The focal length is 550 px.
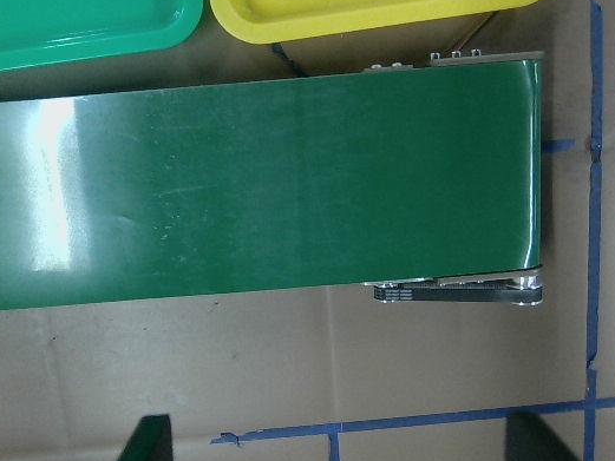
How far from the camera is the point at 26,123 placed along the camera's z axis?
370 mm

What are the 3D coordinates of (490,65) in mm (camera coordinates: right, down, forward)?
(125, -113, 372)

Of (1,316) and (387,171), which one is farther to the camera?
(1,316)

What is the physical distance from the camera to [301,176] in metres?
0.384

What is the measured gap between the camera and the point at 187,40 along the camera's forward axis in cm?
42.9

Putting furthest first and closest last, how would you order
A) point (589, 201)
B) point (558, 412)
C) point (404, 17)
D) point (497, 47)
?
point (558, 412) → point (589, 201) → point (497, 47) → point (404, 17)

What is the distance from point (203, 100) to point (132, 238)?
0.111 meters

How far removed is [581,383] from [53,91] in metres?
0.525

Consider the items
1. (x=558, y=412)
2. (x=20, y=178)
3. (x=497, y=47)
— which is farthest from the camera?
(x=558, y=412)

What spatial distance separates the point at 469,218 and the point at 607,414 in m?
0.269

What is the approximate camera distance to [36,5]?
0.420 meters

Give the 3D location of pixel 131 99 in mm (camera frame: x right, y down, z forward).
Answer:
(-120, -89, 369)

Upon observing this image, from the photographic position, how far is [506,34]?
1.435 ft

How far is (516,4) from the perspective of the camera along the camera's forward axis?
40.5cm

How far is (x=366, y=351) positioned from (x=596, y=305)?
20.8cm

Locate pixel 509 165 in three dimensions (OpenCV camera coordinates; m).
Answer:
(0.143, -0.046, 0.388)

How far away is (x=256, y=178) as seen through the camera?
383 millimetres

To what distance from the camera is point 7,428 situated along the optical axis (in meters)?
0.493

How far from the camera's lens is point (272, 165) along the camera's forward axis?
1.252 feet

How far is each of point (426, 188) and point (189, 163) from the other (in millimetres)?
168

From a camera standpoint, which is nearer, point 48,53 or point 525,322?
point 48,53

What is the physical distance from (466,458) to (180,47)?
0.446 meters

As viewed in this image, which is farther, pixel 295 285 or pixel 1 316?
pixel 1 316
